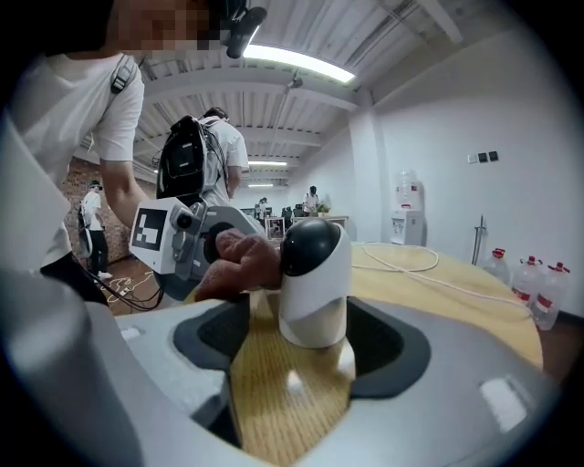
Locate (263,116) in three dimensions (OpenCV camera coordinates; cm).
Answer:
(-63.9, -230.8, 225.2)

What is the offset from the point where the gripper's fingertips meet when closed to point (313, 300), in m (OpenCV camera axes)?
(0.020, -0.002, -0.011)

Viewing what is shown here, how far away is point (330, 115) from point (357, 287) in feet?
10.558

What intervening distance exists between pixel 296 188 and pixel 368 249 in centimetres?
475.6

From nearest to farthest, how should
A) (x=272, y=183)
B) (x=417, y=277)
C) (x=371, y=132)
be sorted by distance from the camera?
1. (x=417, y=277)
2. (x=371, y=132)
3. (x=272, y=183)

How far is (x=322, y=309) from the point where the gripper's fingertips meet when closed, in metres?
0.030

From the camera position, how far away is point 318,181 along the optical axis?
11.753 ft

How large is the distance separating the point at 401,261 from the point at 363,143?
2080mm

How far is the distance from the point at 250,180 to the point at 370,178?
382.8 centimetres

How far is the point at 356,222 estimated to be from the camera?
239.5 centimetres

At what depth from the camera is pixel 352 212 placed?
2.503m

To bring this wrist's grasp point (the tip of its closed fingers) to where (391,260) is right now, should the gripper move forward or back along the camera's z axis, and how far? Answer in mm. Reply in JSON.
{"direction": "forward", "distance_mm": 170}

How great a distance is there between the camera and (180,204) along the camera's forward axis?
12.8 centimetres

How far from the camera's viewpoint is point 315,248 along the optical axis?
9.8 centimetres

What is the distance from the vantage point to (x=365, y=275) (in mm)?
226

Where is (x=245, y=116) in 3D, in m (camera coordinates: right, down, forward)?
(-0.997, -2.293, 2.183)

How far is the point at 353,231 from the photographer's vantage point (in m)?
2.544

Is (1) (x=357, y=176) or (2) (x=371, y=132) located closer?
(2) (x=371, y=132)

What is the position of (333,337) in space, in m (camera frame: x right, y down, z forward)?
(0.032, 0.090, 0.098)

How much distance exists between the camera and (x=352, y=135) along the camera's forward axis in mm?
1825

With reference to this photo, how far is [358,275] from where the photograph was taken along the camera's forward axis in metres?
0.226

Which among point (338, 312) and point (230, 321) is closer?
point (230, 321)

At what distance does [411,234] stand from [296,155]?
436.5cm

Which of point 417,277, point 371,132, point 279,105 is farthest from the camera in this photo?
point 279,105

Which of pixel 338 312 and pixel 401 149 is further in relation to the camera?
pixel 401 149

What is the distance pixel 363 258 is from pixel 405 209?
4.686ft

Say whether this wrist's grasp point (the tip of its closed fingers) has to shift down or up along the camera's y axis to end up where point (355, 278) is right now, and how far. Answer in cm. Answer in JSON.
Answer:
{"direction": "down", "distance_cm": 2.7}
